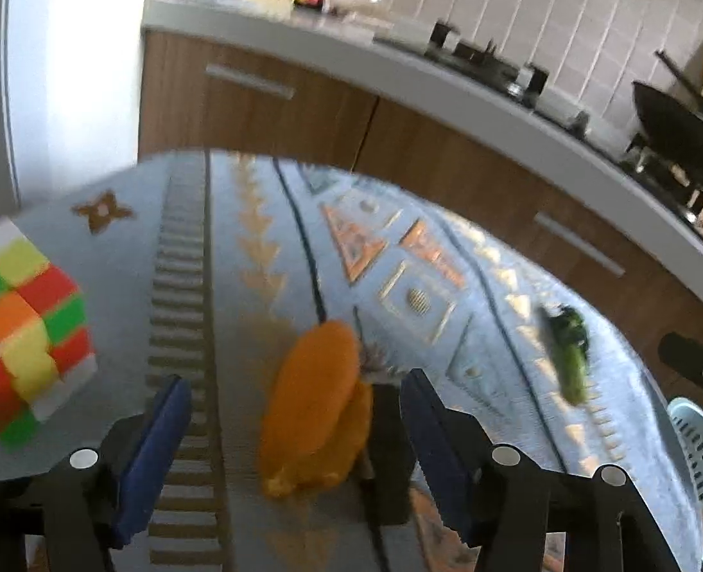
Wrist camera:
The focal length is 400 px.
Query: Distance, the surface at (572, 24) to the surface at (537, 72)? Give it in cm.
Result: 32.4 cm
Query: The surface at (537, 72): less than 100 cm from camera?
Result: yes
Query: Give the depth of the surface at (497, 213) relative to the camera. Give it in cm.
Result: 45.7 cm
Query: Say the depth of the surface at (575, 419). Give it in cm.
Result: 23.0 cm
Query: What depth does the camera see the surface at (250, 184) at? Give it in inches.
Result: 11.1 in
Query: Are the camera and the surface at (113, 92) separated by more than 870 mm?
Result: no
